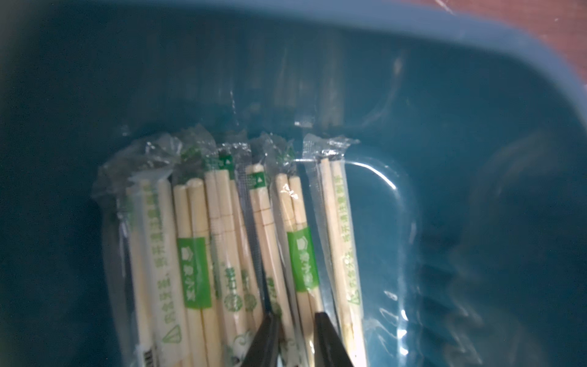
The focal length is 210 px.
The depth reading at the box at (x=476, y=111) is 6 cm.
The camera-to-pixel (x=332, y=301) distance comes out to 10 cm.
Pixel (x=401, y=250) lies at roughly 11 cm from the camera.
